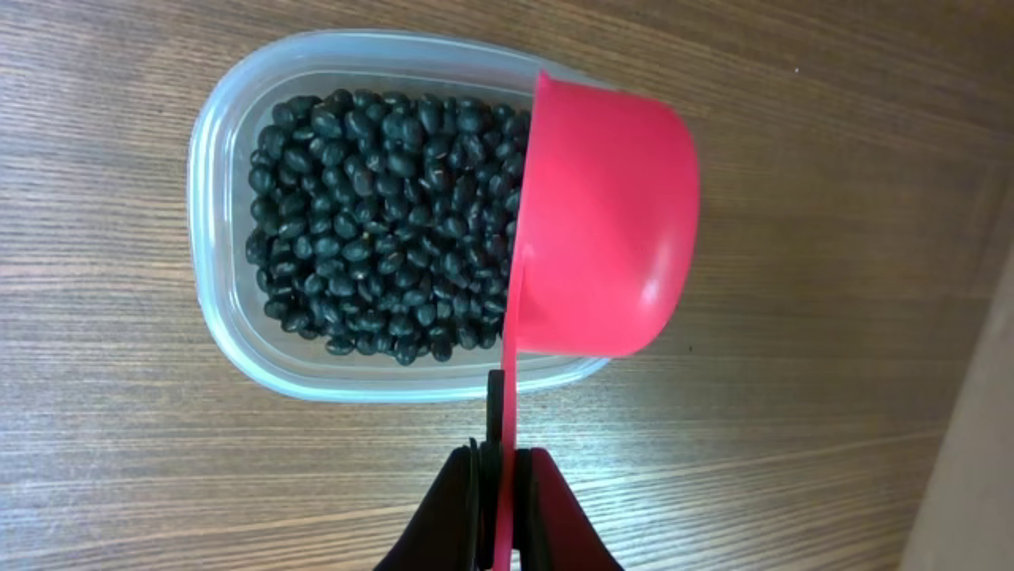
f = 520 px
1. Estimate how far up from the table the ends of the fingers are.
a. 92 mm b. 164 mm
b.
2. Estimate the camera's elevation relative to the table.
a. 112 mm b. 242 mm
b.
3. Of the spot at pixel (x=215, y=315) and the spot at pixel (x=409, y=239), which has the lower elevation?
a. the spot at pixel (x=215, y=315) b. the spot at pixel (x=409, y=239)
b.
